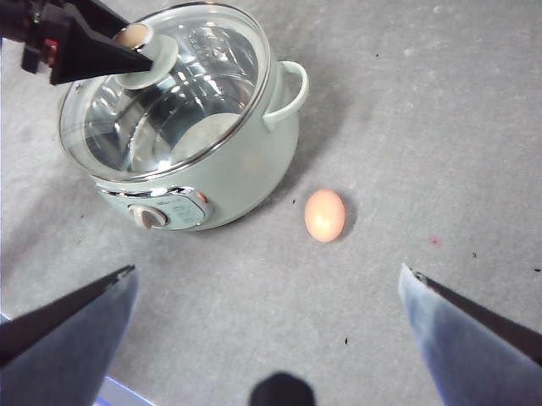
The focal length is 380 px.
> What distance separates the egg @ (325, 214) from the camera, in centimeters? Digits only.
39.1
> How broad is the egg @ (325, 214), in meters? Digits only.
0.043
